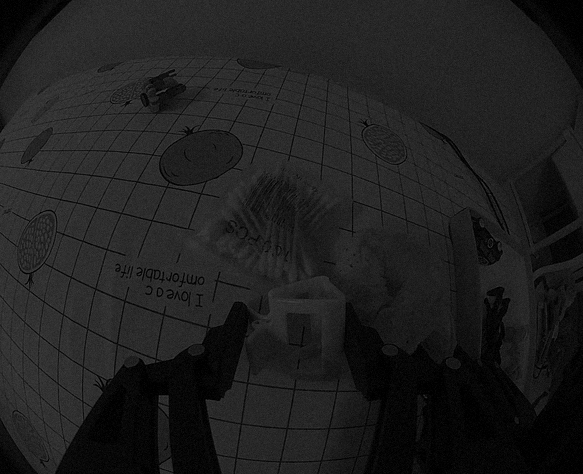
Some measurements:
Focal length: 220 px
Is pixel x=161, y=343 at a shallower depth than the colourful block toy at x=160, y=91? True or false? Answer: true
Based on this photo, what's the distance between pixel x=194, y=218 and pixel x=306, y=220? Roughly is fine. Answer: 8 cm
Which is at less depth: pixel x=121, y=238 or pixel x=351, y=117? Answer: pixel x=121, y=238
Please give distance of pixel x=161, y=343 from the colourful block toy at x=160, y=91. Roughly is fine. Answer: 22 cm
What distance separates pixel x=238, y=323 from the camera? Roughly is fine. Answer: 10 cm
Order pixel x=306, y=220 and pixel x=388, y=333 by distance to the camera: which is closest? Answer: pixel x=388, y=333
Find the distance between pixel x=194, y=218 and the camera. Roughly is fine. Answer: 14 cm
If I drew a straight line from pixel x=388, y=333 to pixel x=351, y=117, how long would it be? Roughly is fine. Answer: 23 cm
